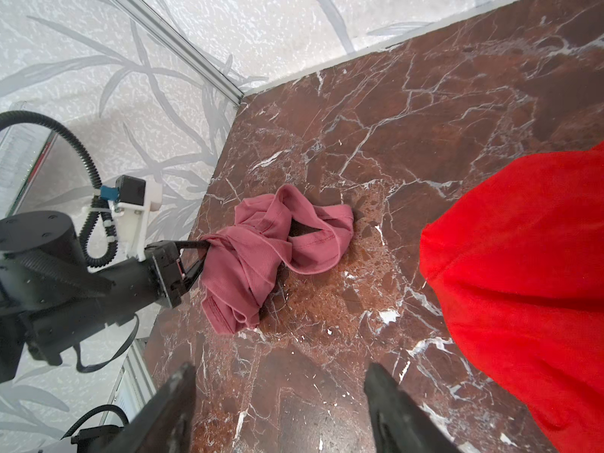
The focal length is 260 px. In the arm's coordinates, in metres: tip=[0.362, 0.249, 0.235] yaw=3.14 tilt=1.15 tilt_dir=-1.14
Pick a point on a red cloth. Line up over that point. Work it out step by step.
Red cloth: pixel (534, 257)
Spot straight below the gripper: (436, 374)
Gap right in the picture ≈ 0.093 m
Gap up in the picture ≈ 0.061 m
Picture right, in the arm's axes = (cos(yaw), sin(yaw)) = (cos(3.14), sin(3.14)) = (-1.000, 0.002)
Picture up, in the arm's axes = (-sin(yaw), cos(yaw)) = (-0.002, -1.000)
Move = gap right × picture right + gap up × picture up = 0.093 × (-1.000, 0.002) + 0.061 × (-0.002, -1.000) = (-0.093, -0.061) m
Goal = tip + move = (0.362, 0.249) + (-0.093, -0.061) = (0.269, 0.188) m
Distance to move = √((-0.093)² + (-0.061)²) = 0.111 m
Lined up already (within 0.02 m)? 0.111 ≥ 0.02, so no
